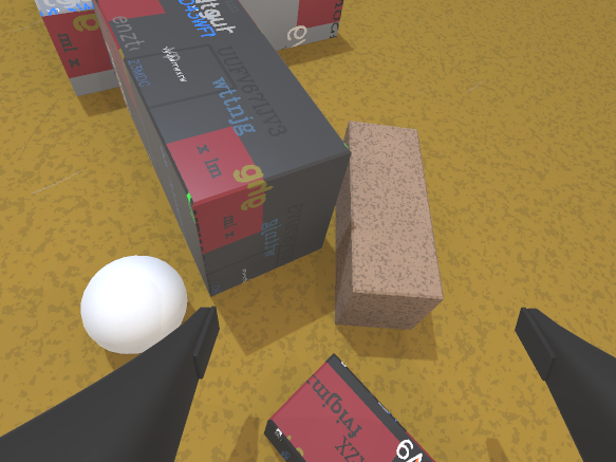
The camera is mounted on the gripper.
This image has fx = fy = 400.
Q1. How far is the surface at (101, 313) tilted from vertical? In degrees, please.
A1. 53

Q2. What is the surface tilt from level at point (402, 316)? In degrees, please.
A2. 90

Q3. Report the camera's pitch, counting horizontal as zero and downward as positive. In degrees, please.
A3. 59

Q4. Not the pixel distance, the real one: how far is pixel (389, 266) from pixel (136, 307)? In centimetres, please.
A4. 8

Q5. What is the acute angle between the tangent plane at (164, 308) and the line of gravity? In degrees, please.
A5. 38

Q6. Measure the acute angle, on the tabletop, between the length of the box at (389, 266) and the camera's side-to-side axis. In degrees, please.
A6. 88

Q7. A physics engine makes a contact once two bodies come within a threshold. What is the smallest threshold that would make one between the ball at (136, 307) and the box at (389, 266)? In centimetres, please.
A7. 6

